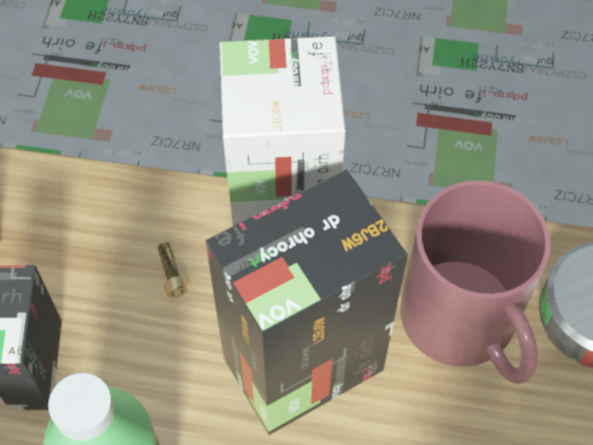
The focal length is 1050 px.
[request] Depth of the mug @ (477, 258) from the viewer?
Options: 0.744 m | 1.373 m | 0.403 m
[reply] 0.744 m
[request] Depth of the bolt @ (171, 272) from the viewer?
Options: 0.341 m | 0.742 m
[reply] 0.742 m
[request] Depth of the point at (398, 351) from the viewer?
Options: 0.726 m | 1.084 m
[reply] 0.726 m
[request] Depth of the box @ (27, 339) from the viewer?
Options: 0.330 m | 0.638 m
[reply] 0.638 m
